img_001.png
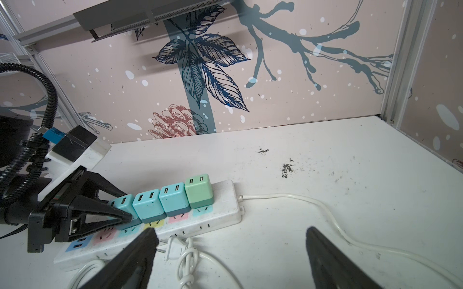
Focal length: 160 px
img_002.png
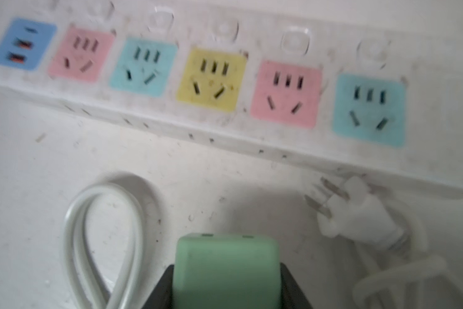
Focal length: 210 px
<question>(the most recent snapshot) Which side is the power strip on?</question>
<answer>right</answer>
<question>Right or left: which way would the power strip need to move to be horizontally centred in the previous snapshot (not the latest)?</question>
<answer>right</answer>
